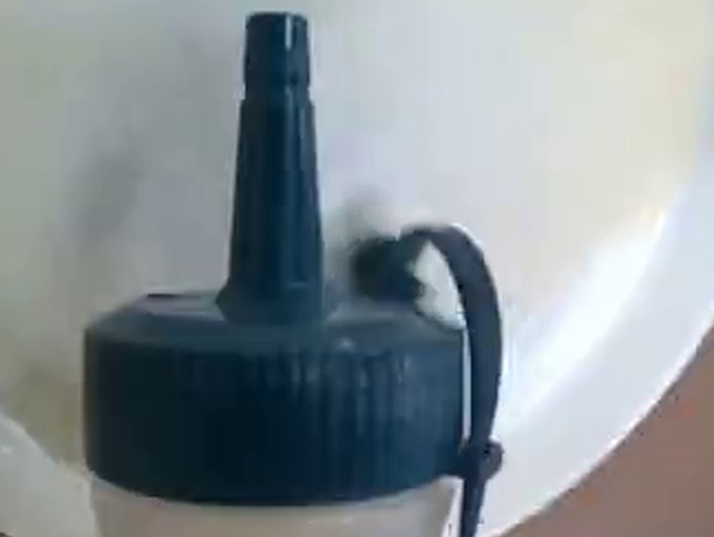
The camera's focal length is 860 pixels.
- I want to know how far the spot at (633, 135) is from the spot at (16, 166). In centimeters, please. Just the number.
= 12.3
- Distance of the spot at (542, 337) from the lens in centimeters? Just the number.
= 20.0
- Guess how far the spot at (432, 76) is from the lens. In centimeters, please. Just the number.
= 16.7
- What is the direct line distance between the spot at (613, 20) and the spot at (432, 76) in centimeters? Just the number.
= 3.7
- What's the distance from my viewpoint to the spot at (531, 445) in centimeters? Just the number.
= 20.1
